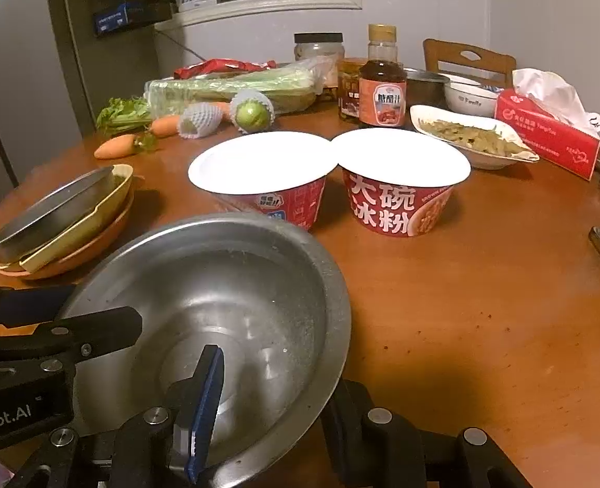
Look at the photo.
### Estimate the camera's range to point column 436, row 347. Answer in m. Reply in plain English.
It's 0.157 meters away.

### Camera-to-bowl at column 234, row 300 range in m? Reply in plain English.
Approximately 0.168 meters.

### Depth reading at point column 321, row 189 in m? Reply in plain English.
Somewhere near 0.212 meters.

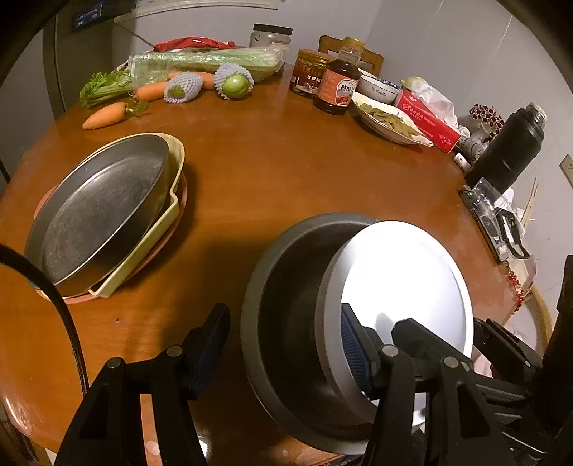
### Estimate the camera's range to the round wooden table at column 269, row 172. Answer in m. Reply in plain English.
It's 0.209 meters away.

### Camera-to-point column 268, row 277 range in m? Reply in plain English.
Approximately 0.107 meters.

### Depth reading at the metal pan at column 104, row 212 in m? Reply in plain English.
Somewhere near 0.114 meters.

